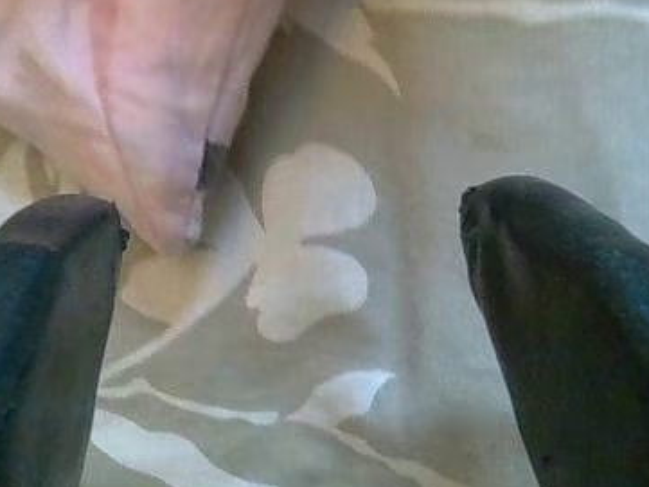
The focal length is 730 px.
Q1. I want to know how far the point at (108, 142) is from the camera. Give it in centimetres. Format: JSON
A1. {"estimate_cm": 14.0}

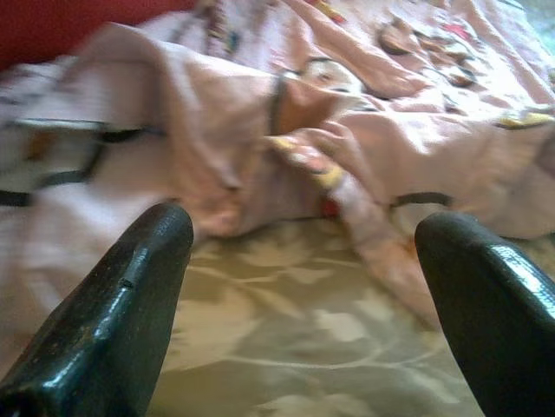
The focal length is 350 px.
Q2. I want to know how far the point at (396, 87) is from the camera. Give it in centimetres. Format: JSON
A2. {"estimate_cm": 48.6}

